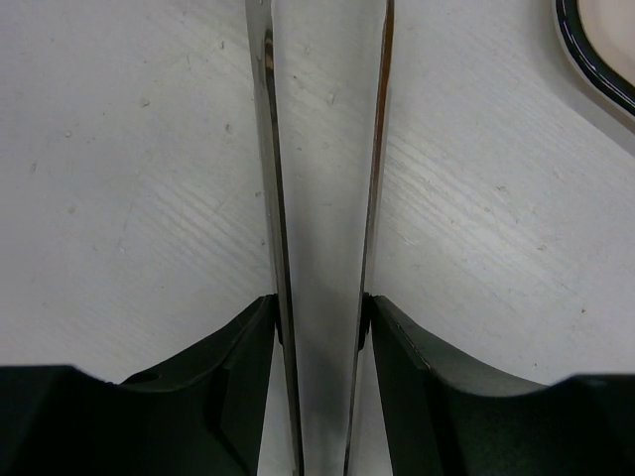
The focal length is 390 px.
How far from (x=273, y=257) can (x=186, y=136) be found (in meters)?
0.06

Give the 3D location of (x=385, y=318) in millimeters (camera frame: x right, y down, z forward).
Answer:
(19, 24, 125)

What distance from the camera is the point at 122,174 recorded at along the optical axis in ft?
0.54

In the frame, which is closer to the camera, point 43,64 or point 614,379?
point 614,379

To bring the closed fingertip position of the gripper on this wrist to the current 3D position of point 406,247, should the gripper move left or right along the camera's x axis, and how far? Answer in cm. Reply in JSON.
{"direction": "right", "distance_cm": 3.5}

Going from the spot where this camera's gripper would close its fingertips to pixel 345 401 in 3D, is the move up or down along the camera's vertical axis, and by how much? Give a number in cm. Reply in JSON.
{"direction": "down", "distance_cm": 5.0}

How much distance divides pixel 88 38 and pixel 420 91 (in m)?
0.14

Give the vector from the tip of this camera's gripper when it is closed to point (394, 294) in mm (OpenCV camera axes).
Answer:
(30, 3, 15)

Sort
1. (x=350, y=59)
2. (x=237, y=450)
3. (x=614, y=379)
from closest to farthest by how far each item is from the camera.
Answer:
1. (x=614, y=379)
2. (x=237, y=450)
3. (x=350, y=59)

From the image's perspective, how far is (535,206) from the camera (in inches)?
6.22

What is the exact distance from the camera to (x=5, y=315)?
173 millimetres

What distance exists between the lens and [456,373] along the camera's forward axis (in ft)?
0.26

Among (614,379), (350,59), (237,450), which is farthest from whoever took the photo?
(350,59)

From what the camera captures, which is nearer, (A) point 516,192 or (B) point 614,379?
(B) point 614,379

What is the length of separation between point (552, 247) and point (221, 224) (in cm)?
13.7

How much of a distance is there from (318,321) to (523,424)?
125mm

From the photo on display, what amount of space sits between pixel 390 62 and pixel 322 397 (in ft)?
0.47

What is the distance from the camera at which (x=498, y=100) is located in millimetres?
155

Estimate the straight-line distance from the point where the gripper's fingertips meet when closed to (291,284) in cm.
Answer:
2.1

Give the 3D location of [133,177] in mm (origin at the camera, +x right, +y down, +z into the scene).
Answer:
(-82, -29, 165)

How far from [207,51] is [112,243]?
9.1 cm

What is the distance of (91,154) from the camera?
0.17 meters

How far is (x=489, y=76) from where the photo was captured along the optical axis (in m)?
0.15

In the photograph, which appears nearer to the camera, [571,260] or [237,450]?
[237,450]

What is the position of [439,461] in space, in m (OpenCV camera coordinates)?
(0.020, 0.038, 0.068)

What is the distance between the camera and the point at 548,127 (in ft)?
0.51

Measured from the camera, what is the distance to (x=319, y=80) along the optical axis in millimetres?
157
